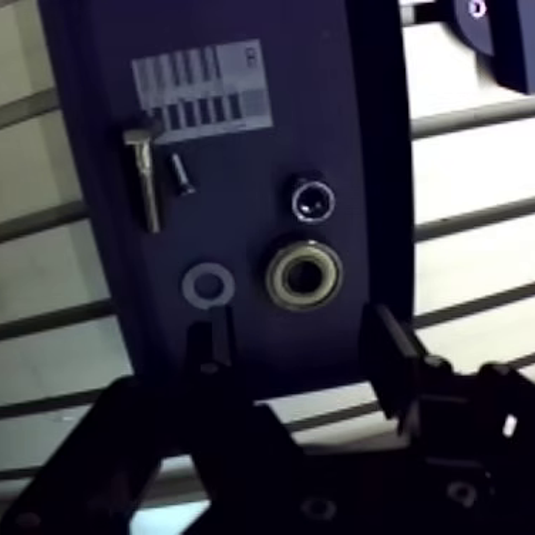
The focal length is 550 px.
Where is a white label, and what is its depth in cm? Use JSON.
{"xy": [201, 84], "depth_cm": 20.4}
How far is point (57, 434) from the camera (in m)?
0.294
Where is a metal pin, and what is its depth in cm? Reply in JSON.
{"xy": [138, 138], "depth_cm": 19.6}
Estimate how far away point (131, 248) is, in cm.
23.1
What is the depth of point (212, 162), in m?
0.219
